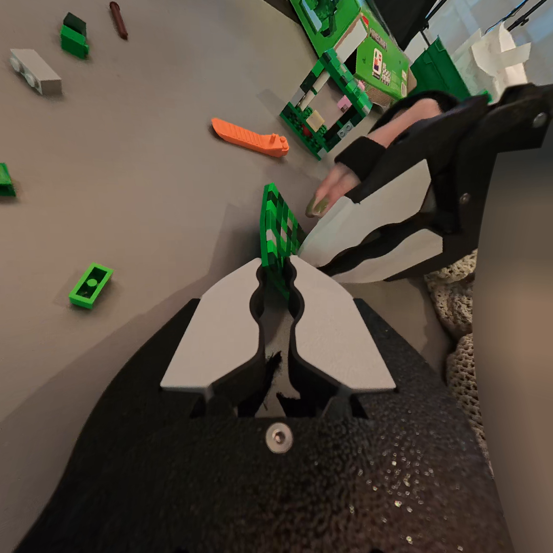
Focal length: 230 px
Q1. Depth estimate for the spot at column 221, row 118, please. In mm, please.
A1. 191 millimetres.

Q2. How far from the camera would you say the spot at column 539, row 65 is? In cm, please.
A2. 259.3 centimetres.

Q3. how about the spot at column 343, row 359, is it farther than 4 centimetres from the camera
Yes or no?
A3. Yes.

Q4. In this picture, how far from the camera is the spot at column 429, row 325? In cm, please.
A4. 30.0 centimetres.

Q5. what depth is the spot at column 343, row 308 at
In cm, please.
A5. 9.0 centimetres.

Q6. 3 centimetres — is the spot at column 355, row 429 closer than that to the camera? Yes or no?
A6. No.

